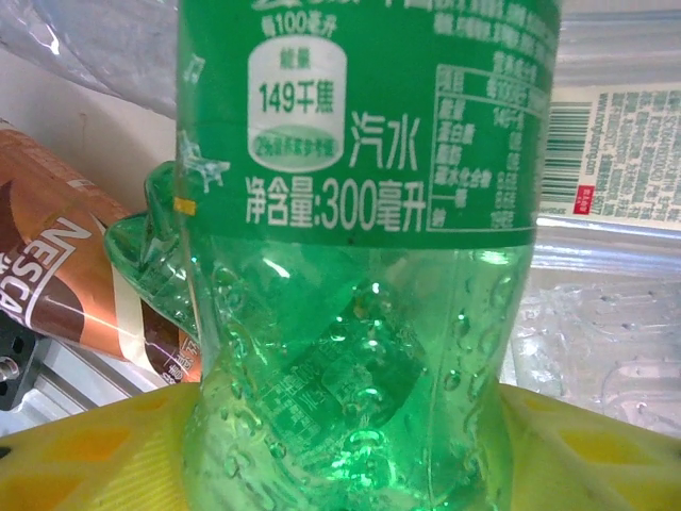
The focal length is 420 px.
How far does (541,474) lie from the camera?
2.56 inches

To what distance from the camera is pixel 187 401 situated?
81 mm

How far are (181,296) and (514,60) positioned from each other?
0.104 meters

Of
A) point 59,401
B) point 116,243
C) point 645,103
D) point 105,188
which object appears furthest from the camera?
point 59,401

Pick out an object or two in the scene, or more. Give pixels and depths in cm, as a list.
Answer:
- green bottle (363, 266): 6.4 cm

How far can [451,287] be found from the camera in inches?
2.66

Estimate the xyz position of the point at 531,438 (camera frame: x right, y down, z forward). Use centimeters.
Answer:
(3.2, 3.0, 6.9)

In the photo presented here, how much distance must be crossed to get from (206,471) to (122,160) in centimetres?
15.1

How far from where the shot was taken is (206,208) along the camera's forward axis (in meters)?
0.066

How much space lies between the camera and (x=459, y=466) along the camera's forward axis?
7.3 centimetres

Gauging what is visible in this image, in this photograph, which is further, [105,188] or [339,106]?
[105,188]

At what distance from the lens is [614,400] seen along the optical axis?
0.508 feet

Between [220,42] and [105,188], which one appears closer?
[220,42]

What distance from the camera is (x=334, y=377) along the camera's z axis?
0.219 feet

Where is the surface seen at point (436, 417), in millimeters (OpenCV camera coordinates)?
(17, 28, 71)

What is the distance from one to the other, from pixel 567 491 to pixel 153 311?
136 mm

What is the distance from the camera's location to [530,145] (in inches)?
2.79

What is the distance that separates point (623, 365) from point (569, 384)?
0.063ft
